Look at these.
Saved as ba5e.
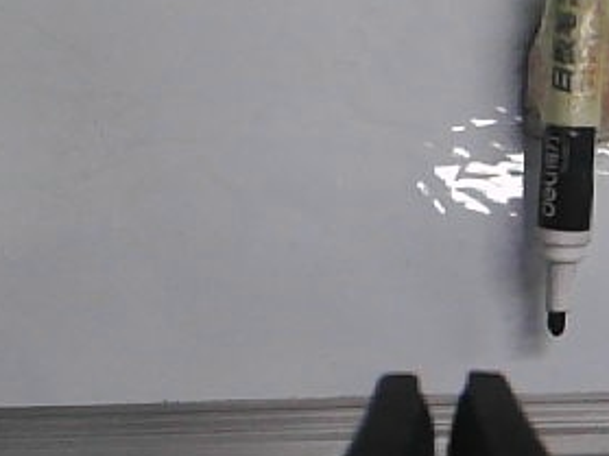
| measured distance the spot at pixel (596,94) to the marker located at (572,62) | 1.1 centimetres |
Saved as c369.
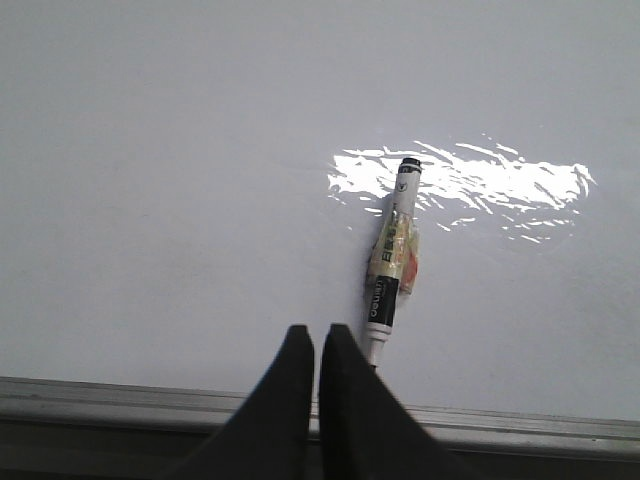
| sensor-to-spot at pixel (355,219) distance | 33.2 centimetres |
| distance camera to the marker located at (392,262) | 29.4 centimetres |
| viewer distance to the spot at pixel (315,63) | 37.5 centimetres |
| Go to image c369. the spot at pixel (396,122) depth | 36.5 centimetres |
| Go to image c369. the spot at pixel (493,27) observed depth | 40.3 centimetres |
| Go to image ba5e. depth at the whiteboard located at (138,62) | 29.7 centimetres |
